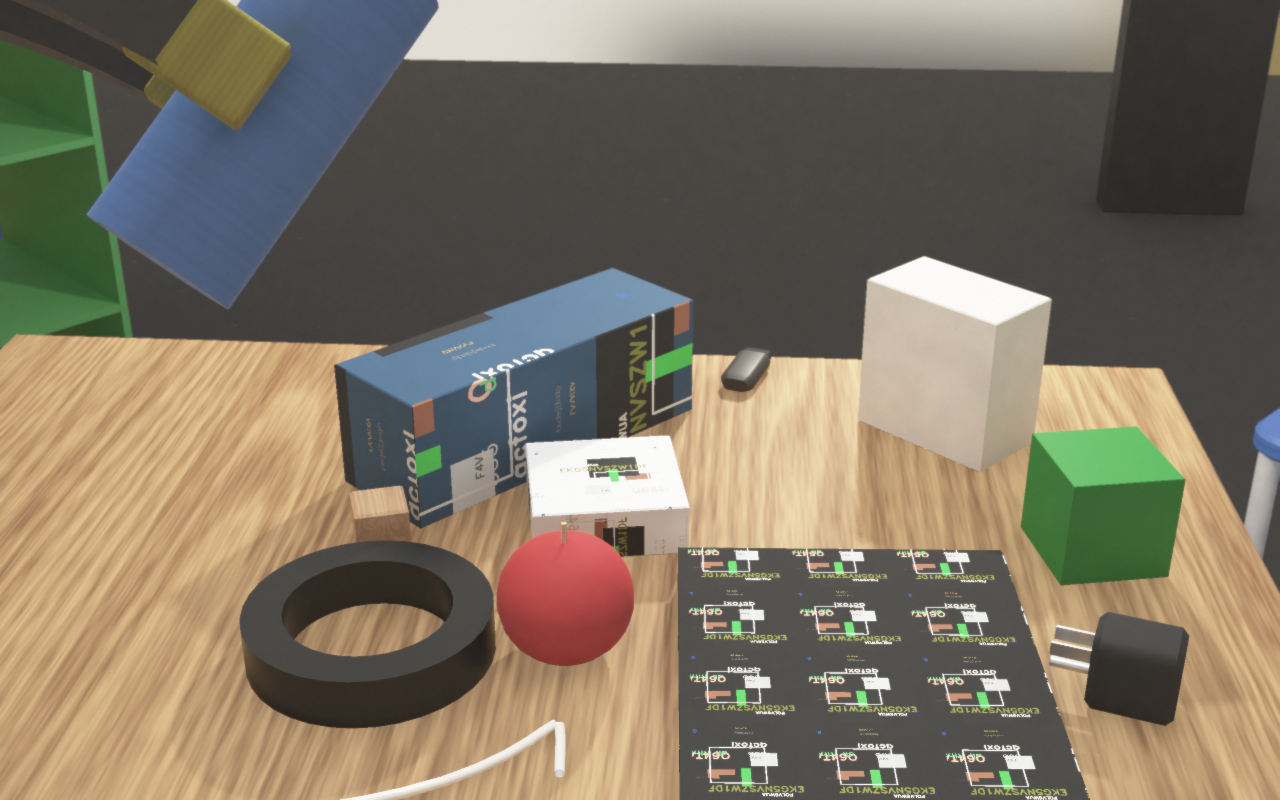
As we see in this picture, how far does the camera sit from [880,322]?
2.904ft

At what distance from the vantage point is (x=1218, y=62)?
12.251 ft

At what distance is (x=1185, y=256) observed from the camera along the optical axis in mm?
3650

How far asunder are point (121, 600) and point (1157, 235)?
11.156 ft

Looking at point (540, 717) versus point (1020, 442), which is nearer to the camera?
point (540, 717)

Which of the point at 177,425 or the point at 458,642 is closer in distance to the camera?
the point at 458,642

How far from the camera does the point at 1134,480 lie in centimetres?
74.6

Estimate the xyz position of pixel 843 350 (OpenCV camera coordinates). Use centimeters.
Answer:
(41.0, -10.0, 318.2)

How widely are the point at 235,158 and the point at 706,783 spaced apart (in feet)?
1.24

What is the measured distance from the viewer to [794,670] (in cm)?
67.7

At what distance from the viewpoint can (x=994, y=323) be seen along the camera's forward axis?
82.7cm

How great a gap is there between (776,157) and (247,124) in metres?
4.08

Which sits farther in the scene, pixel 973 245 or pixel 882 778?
pixel 973 245

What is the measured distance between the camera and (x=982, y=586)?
736mm

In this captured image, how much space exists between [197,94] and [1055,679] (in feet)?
1.69

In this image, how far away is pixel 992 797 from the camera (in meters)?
0.60

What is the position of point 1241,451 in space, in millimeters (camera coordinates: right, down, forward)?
(1067, 91, 2799)
